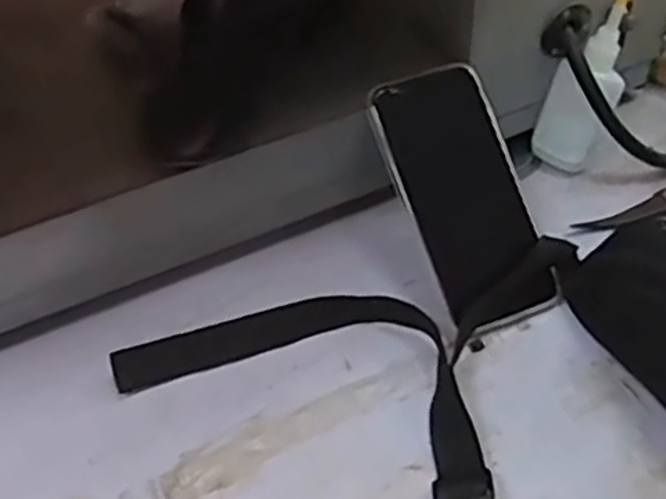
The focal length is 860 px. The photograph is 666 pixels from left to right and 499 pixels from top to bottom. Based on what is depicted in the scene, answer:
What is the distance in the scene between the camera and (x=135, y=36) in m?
0.58

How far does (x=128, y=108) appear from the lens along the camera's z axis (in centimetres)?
52.9

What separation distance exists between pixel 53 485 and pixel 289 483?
12.7 cm

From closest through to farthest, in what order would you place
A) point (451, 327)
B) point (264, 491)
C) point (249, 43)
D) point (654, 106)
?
point (264, 491) → point (451, 327) → point (249, 43) → point (654, 106)

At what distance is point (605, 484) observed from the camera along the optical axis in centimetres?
44.5

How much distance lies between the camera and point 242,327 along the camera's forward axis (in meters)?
0.52

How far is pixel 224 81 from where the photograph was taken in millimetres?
547

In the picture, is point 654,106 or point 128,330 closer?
point 128,330

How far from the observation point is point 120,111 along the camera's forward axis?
20.77 inches

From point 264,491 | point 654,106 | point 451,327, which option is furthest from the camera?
point 654,106

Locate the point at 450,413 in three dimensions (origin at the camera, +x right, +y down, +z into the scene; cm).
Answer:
(6.4, 9.0, 46.7)

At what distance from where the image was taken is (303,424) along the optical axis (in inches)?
19.14

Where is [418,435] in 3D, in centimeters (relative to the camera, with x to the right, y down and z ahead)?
(4.7, 10.3, 47.3)

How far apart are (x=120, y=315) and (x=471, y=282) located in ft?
0.73

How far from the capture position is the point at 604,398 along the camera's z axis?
1.604ft

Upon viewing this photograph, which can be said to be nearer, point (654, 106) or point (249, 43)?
point (249, 43)

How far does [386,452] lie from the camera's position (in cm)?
46.9

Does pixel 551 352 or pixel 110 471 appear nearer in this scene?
pixel 110 471

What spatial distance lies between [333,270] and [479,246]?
0.330ft

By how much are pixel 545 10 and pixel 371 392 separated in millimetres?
284

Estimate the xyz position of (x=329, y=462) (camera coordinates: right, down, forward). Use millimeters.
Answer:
(-2, 116, 468)

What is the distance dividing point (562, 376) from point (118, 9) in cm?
39.1

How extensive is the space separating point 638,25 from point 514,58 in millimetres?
117
